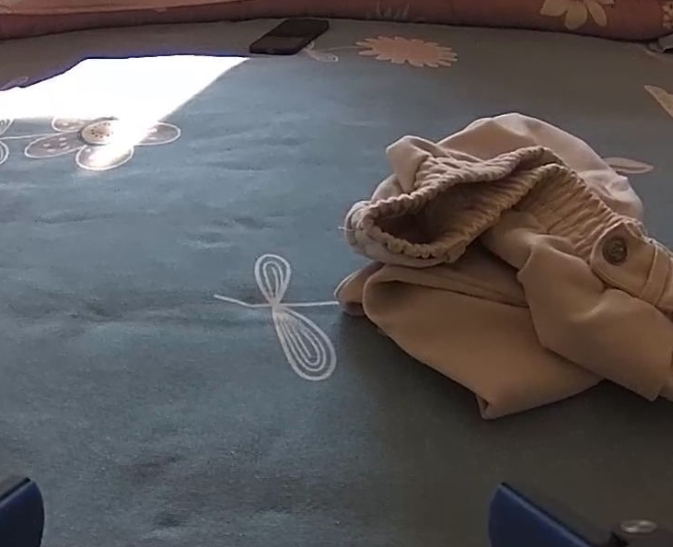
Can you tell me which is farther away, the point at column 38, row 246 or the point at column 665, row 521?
The point at column 38, row 246
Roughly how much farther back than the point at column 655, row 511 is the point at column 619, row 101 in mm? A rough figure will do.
509 millimetres
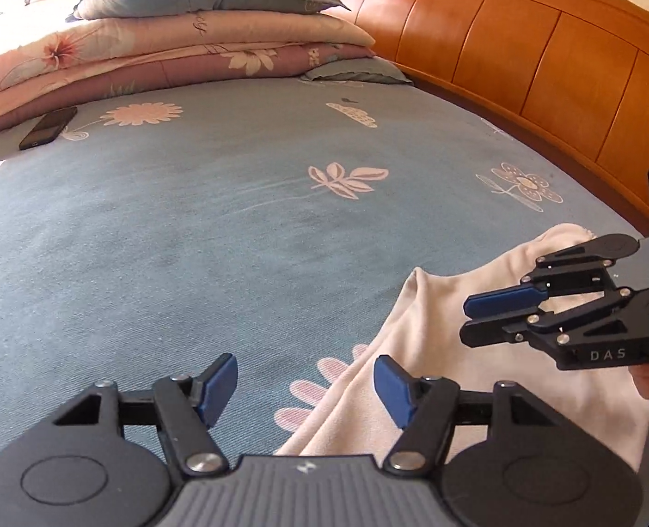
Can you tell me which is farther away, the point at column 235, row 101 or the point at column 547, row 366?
The point at column 235, row 101
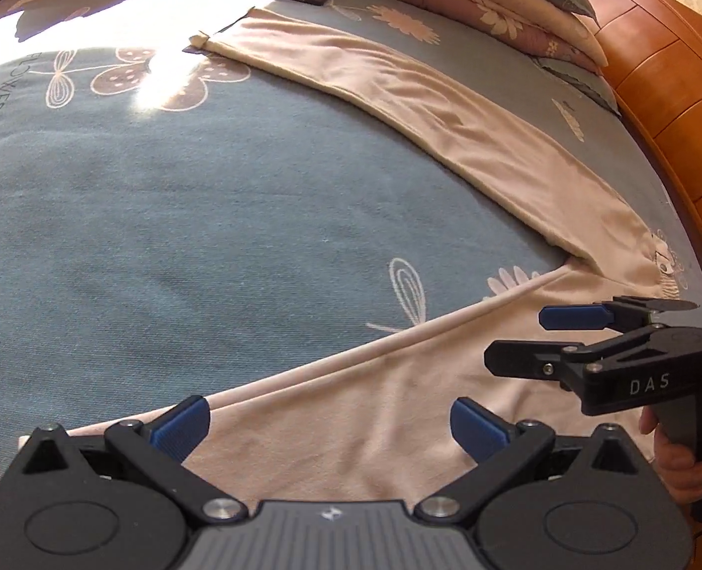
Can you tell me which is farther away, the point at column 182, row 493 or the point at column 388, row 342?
The point at column 388, row 342
